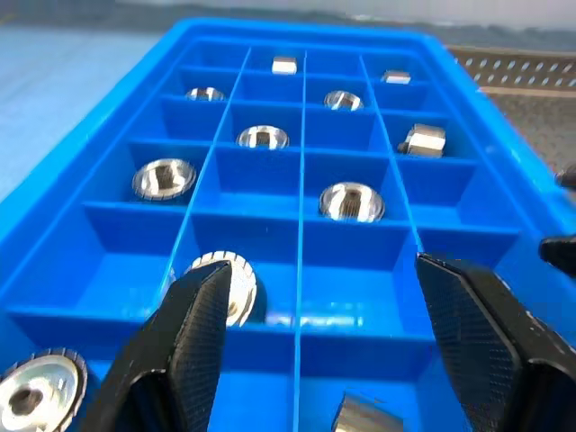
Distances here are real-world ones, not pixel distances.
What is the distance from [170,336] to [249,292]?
0.080 meters

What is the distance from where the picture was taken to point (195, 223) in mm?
173

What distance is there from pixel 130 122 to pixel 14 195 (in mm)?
86

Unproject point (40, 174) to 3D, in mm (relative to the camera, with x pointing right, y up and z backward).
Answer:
(-107, 20, -153)

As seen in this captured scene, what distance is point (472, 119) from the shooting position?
219 millimetres

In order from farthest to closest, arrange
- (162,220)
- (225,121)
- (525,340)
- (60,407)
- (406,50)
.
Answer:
(406,50) > (225,121) > (162,220) > (60,407) > (525,340)

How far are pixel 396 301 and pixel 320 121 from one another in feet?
0.433

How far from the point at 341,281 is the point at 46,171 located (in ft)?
0.492

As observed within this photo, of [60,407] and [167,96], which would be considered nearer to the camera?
[60,407]

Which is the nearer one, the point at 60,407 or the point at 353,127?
the point at 60,407

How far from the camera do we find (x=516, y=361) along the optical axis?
2.37 inches

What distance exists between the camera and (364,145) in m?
0.255

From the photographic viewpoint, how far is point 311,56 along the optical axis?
0.310m

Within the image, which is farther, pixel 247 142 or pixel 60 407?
pixel 247 142

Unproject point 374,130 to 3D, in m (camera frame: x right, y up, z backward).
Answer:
(0.060, 0.061, -0.244)

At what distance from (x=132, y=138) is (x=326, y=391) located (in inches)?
6.80

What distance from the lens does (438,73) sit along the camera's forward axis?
26.9 centimetres

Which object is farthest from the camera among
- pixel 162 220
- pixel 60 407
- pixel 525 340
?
pixel 162 220

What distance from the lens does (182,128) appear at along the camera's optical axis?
0.833ft

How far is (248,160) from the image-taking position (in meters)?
0.216

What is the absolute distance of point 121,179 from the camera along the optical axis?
20.2 centimetres

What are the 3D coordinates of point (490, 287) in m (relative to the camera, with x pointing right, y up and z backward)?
(0.043, -0.014, -0.075)

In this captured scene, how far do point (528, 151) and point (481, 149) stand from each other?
0.027 m
